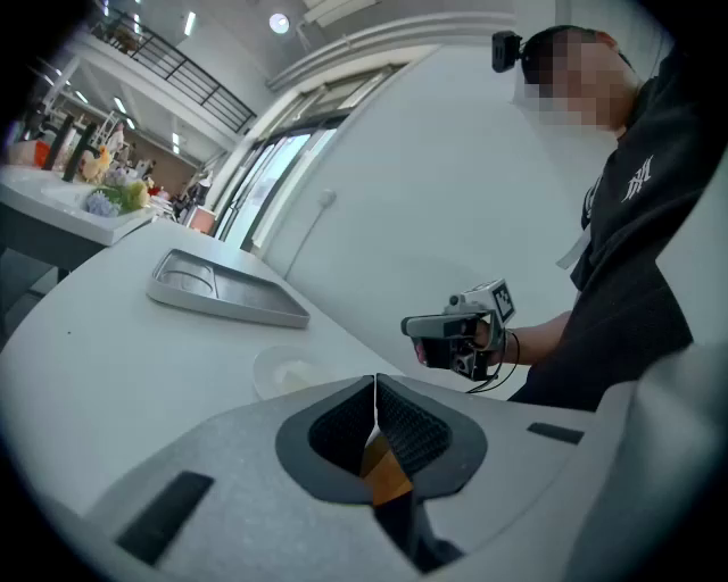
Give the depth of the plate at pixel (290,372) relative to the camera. Roughly 22.2cm.
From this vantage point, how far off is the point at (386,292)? Roughly 68.9cm.
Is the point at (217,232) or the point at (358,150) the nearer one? The point at (358,150).
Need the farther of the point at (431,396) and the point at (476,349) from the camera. The point at (476,349).
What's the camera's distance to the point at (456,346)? Roughly 24.3cm.
